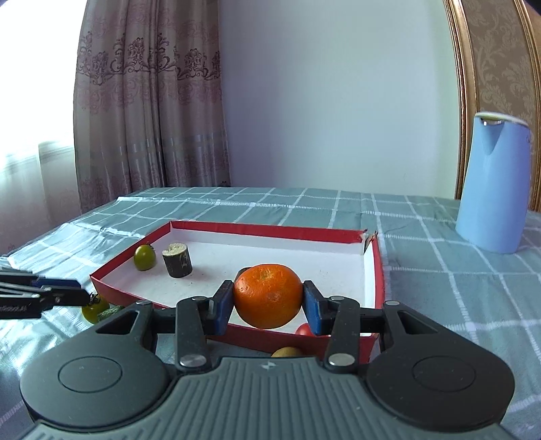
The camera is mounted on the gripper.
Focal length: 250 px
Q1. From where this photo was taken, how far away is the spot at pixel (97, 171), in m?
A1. 0.905m

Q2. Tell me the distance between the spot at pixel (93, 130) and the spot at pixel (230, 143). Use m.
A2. 0.792m

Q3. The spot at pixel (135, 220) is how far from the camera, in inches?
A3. 20.8in

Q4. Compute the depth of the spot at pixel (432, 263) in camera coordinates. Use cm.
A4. 29.8cm

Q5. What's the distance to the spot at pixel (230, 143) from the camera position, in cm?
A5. 142.7cm

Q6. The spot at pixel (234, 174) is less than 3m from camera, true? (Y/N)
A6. Y

